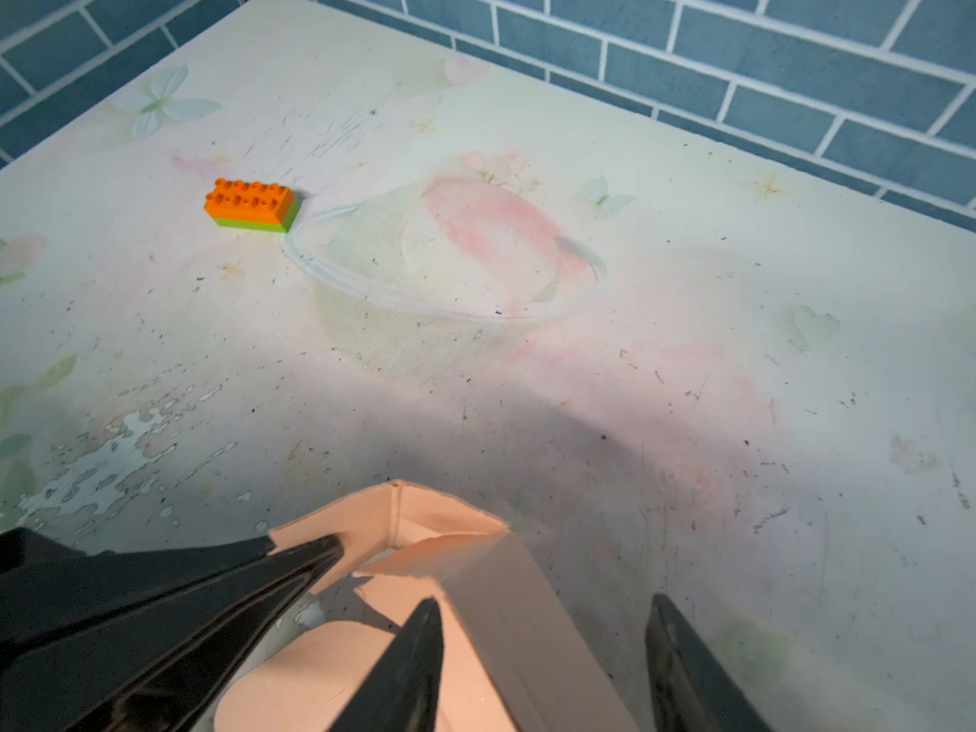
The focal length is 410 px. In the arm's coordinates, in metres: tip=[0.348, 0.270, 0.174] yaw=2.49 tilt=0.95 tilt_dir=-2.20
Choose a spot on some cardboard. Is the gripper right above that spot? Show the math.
Cardboard: pixel (525, 679)
Where the gripper would land: (536, 618)
Error right in the image: about -0.003 m
Error up in the image: about -0.015 m
Image right, in the arm's axes = (cos(yaw), sin(yaw)) = (cos(2.49), sin(2.49)) = (-0.795, 0.606)
Image up, in the arm's axes = (-sin(yaw), cos(yaw)) = (-0.606, -0.795)
Move = error right * image right + error up * image up = -0.003 * (-0.795, 0.606) + (-0.015) * (-0.606, -0.795) = (0.011, 0.010) m
New position = tip + move = (0.348, 0.270) + (0.011, 0.010) = (0.359, 0.280) m
Length of the move = sqrt(0.011^2 + 0.010^2) = 0.015 m
Lined up (within 0.02 m)? 0.015 < 0.02, so yes
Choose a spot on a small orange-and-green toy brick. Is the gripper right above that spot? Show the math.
Small orange-and-green toy brick: pixel (261, 207)
Where the gripper would land: (536, 618)
Error right in the image: about -0.231 m
Error up in the image: about 0.283 m
Image right, in the arm's axes = (cos(yaw), sin(yaw)) = (cos(2.49), sin(2.49)) = (-0.795, 0.606)
Image up, in the arm's axes = (-sin(yaw), cos(yaw)) = (-0.606, -0.795)
Move = error right * image right + error up * image up = -0.231 * (-0.795, 0.606) + 0.283 * (-0.606, -0.795) = (0.012, -0.365) m
New position = tip + move = (0.348, 0.270) + (0.012, -0.365) = (0.360, -0.095) m
Length of the move = sqrt(0.012^2 + (-0.365)^2) = 0.365 m
Lined up (within 0.02 m)? 0.365 >= 0.02, so no
